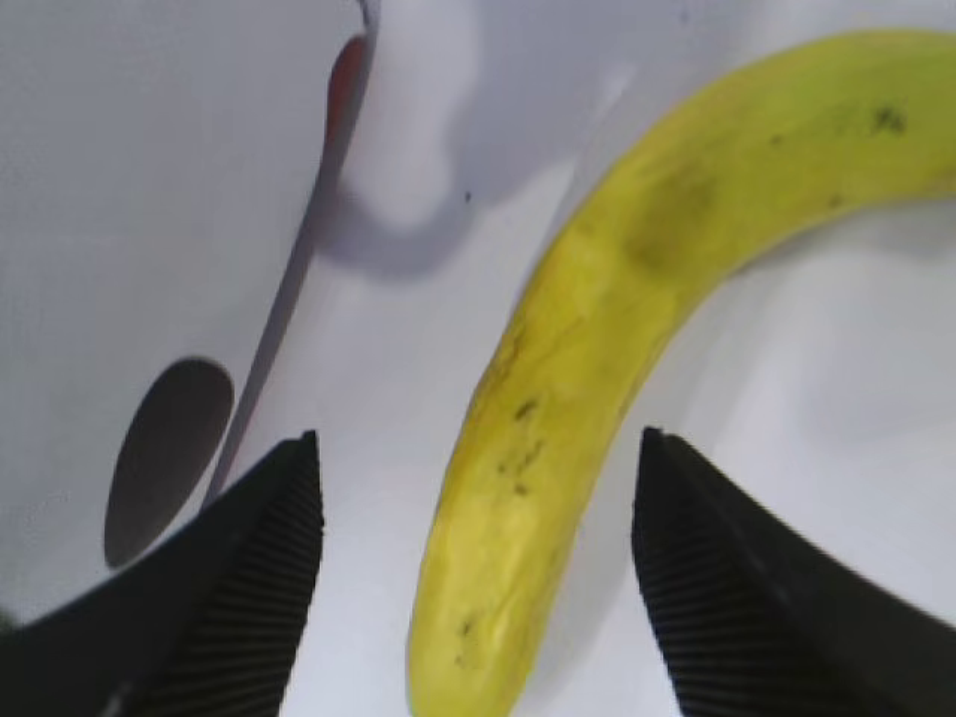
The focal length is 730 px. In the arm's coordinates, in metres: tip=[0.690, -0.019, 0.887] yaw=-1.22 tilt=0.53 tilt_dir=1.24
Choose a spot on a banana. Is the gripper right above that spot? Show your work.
Banana: pixel (598, 374)
Going straight down, the gripper lands at: (529, 444)
Offset right in the picture ~ 0.013 m
Offset up in the picture ~ 0.014 m
Picture right, in the arm's axes = (cos(yaw), sin(yaw)) = (cos(-1.22), sin(-1.22)) = (0.344, -0.939)
Picture up, in the arm's axes = (-sin(yaw), cos(yaw)) = (0.939, 0.344)
Move = offset right * picture right + offset up * picture up = 0.013 * (0.344, -0.939) + 0.014 * (0.939, 0.344) = (0.018, -0.007) m
New position = tip + move = (0.690, -0.019) + (0.018, -0.007) = (0.708, -0.026) m
Length of the move = sqrt(0.018**2 + (-0.007)**2) = 0.019 m
Lined up (within 0.02 m)? 0.019 < 0.02, so yes
